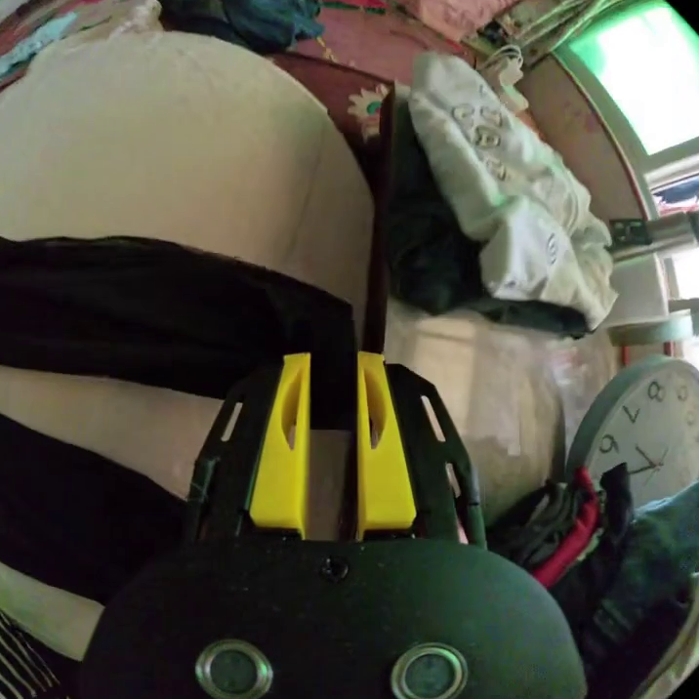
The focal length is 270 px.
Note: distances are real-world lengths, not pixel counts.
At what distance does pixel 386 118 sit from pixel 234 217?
0.860 ft

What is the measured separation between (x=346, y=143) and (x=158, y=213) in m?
0.259

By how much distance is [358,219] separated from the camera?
1.030 ft

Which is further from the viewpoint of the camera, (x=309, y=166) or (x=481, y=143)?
(x=309, y=166)

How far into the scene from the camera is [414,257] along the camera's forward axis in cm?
21.0

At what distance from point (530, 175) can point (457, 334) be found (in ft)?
0.687

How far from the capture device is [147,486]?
8.20 inches

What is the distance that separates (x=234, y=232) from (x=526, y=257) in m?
0.271

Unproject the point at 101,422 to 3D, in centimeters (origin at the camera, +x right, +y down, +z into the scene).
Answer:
(-24.9, 7.1, 19.8)

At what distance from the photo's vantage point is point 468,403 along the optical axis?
28.5 centimetres

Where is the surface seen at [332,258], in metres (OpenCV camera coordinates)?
(-0.019, -0.103, 0.298)

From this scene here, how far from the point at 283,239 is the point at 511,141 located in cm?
28.2

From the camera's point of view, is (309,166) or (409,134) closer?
(409,134)

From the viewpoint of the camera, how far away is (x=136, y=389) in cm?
21.5

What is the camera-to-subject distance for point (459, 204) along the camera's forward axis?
0.195m

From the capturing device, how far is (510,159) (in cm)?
23.3

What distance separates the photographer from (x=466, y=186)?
18.9cm

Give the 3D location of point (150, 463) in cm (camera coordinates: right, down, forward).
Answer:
(-19.8, 11.3, 21.4)

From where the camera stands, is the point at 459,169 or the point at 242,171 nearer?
the point at 459,169

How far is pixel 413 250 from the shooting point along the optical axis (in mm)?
206

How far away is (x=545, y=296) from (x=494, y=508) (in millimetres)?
264
